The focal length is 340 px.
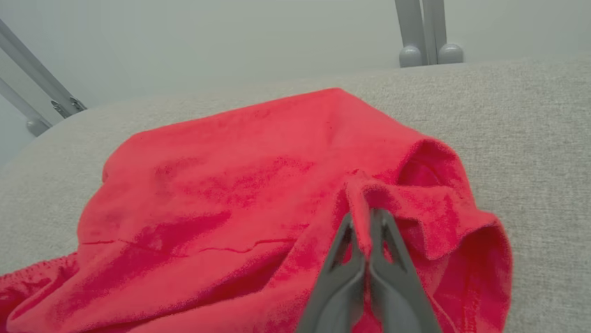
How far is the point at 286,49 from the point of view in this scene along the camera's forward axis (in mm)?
712

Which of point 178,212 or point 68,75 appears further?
point 68,75

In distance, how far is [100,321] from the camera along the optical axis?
17.1 cm

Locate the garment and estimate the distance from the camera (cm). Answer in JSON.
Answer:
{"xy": [208, 221], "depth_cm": 19.0}

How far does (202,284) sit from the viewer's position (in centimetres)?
15.9

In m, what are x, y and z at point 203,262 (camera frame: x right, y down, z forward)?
(-0.043, 0.046, 0.170)

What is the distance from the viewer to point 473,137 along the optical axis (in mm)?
206

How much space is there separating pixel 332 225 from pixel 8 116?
117.7 cm

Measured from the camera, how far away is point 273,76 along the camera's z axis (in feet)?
2.522

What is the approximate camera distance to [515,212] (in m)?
0.157

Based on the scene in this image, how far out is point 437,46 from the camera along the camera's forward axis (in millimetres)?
566

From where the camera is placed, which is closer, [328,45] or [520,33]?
[520,33]

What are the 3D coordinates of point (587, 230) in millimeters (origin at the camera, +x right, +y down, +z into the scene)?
(134, 29, 136)

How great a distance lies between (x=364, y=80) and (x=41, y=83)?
106.8cm

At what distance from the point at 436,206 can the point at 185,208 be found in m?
0.134

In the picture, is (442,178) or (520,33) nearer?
(442,178)

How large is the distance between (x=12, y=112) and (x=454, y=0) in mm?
1106

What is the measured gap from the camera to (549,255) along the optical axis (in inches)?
5.33
